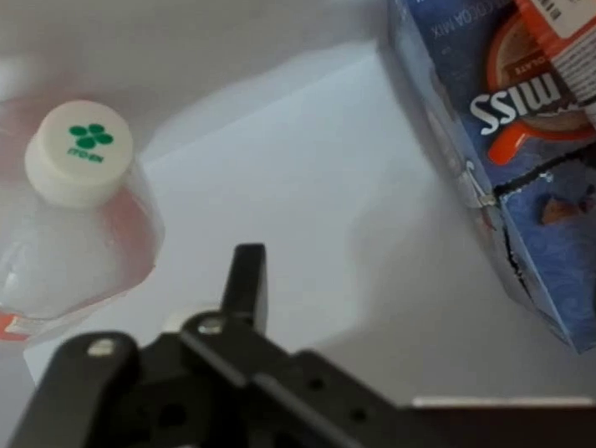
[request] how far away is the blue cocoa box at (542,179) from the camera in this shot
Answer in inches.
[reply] 10.1
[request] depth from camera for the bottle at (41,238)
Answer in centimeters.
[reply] 22.5
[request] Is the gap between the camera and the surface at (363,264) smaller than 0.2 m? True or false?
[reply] False.
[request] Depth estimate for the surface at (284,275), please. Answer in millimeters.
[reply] 437
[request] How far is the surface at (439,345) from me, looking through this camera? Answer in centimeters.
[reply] 42.2
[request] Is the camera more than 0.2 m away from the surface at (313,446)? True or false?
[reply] False.
